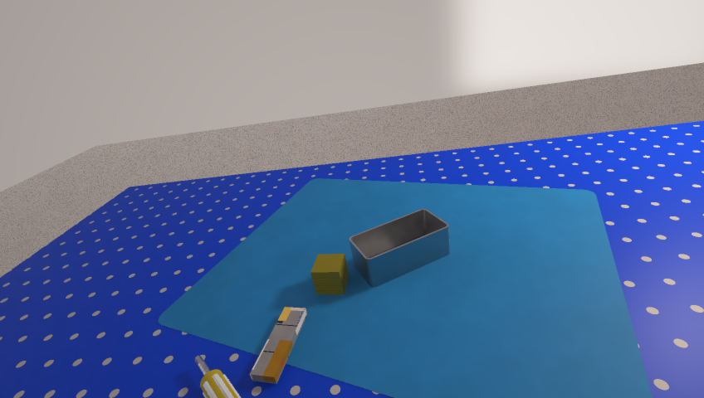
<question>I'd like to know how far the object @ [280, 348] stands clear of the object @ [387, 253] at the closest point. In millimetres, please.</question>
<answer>76 millimetres.</answer>
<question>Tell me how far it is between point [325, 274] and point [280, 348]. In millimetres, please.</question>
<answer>89 millimetres.</answer>
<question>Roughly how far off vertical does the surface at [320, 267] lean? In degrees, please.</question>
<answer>90 deg.</answer>
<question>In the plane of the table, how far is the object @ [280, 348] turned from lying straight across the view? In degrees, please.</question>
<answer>77 deg.</answer>
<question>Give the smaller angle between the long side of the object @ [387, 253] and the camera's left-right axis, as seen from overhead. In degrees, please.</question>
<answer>24 deg.</answer>
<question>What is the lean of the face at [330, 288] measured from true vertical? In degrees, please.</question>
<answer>0 deg.</answer>
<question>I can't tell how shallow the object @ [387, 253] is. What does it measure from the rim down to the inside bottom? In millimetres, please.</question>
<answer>38 millimetres.</answer>
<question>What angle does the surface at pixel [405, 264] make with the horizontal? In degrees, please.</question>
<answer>90 deg.</answer>
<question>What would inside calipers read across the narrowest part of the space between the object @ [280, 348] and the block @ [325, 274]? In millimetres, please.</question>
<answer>30 millimetres.</answer>
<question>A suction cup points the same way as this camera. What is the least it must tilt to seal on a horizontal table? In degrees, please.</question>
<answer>63 deg.</answer>
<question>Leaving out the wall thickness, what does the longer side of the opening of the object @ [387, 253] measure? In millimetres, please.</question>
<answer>106 millimetres.</answer>
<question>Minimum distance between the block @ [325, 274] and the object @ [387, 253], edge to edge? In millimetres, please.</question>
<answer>12 millimetres.</answer>
